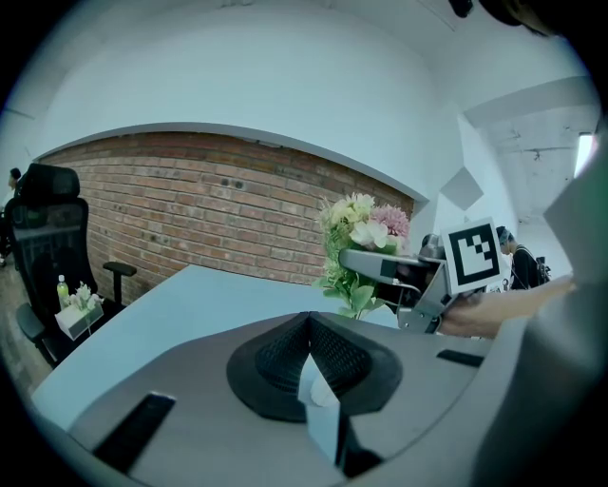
> What's the depth of point column 188, row 159 in this frame (centimeters)? Round it.
~55 centimetres.
> Give me the depth of point column 323, row 338. Report lengths in centimeters. Round it.
~8 centimetres.
> I need the actual distance from point column 383, row 249 to point column 324, row 351, not the on-screen one. Report lengths in centimeters. Round it.
~13 centimetres.
> If I'm looking through this camera, how far away is point column 383, row 249 (centimeters)? Round it.
~16 centimetres.
> Compare point column 324, row 351 with point column 245, row 211: which one is closer to the camera?
Point column 324, row 351.
> Give me the range from the camera to point column 251, row 286. Report lengths in centimeters. Round it.
~61 centimetres.
